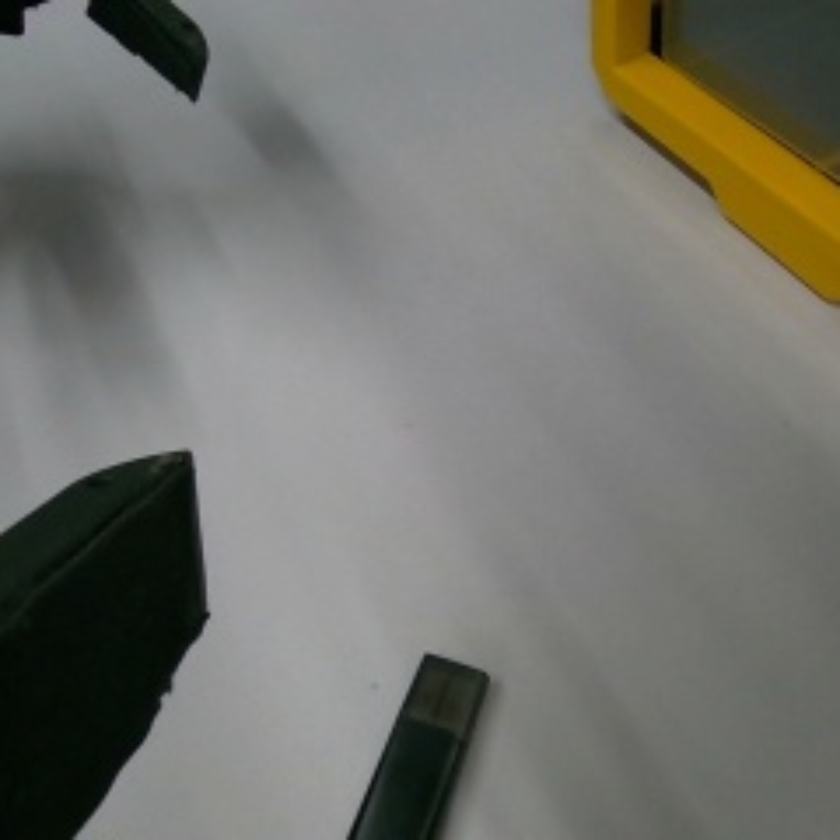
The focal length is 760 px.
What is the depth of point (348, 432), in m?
0.22
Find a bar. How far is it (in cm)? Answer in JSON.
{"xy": [421, 750], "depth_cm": 16.1}
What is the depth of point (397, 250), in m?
0.26
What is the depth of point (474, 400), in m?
0.22
